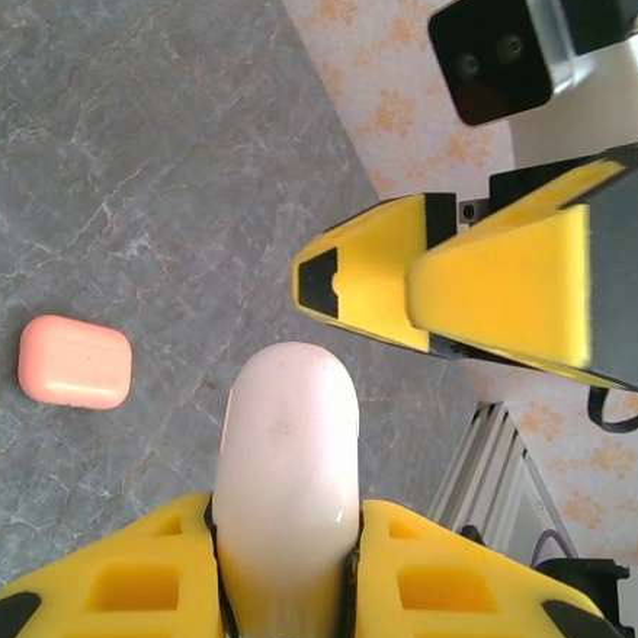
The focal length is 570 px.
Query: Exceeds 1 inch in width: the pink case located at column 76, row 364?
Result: yes
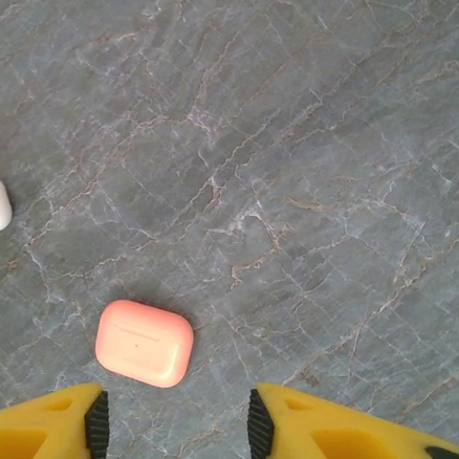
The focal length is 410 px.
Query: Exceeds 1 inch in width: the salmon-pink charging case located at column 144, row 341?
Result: yes
